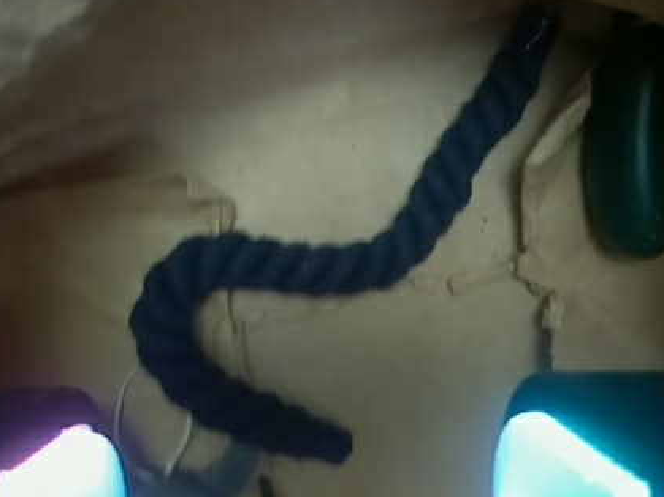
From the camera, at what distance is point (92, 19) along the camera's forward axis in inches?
3.06

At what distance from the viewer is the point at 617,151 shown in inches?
6.29

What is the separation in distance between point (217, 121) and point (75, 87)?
0.044m

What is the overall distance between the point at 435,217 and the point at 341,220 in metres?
0.031

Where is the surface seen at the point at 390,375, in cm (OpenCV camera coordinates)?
(2.0, 4.3, 18.0)

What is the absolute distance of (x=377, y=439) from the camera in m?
0.181

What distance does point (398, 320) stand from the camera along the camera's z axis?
180 millimetres

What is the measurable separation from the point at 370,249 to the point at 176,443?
9.0 centimetres

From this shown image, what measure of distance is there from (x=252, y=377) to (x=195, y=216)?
5.8 centimetres

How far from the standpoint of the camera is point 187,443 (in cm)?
16.7

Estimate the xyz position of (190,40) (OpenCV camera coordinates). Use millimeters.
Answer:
(-41, -61, 148)

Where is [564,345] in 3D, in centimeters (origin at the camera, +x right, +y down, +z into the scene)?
(7.9, 3.3, 18.2)

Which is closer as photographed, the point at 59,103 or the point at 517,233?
the point at 59,103

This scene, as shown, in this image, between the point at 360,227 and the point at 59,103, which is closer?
the point at 59,103

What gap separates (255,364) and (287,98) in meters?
0.089

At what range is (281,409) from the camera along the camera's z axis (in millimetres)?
160

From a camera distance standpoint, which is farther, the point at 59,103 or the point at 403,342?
the point at 403,342

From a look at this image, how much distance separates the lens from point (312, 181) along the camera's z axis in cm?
17.5

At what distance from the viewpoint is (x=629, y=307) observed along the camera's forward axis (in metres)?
0.184

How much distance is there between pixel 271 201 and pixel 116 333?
6.8 cm

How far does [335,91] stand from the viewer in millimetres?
171
